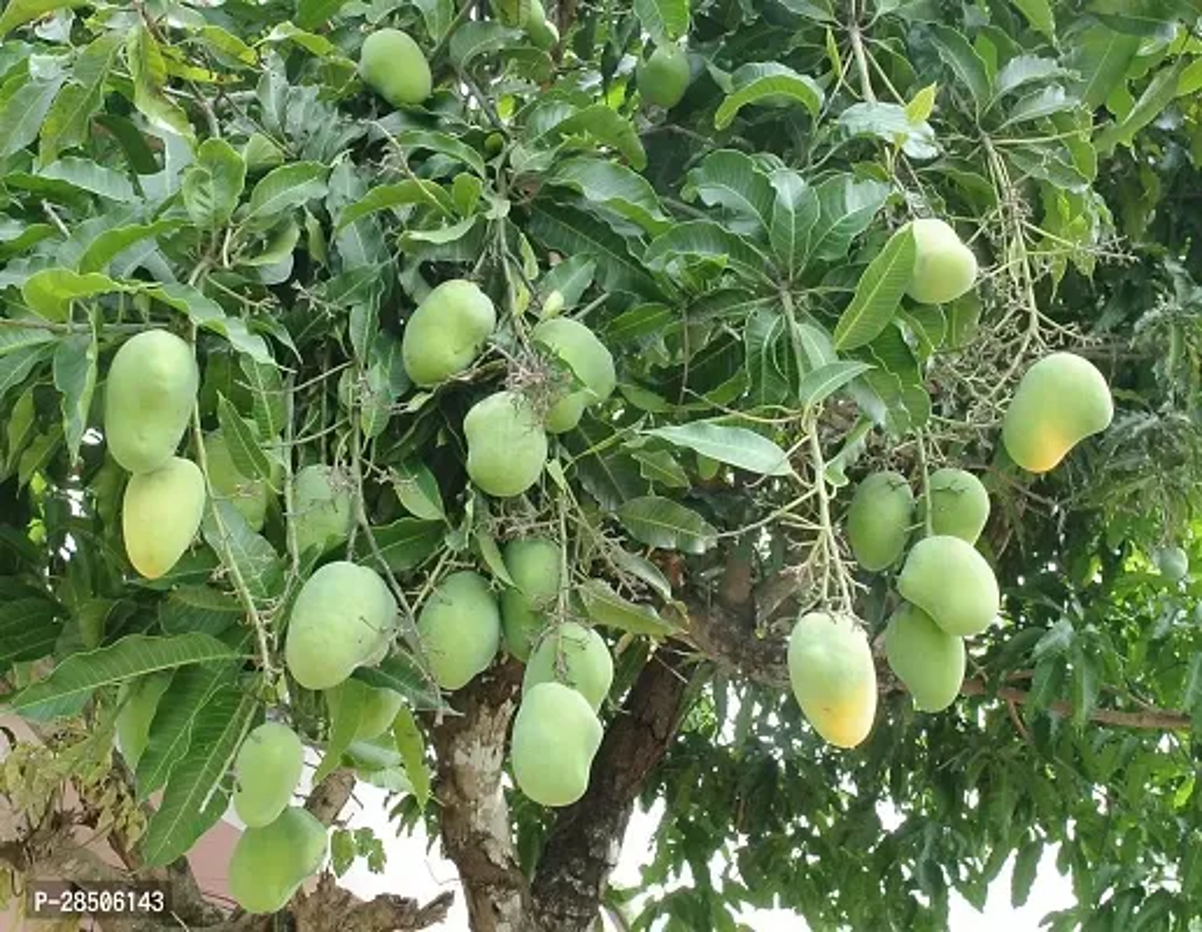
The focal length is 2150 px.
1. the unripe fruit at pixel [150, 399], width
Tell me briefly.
Close to 0.07 meters.
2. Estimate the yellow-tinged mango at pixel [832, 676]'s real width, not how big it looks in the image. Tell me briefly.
Around 0.07 meters, I'd say.
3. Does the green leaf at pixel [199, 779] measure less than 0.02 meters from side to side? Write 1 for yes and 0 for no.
0
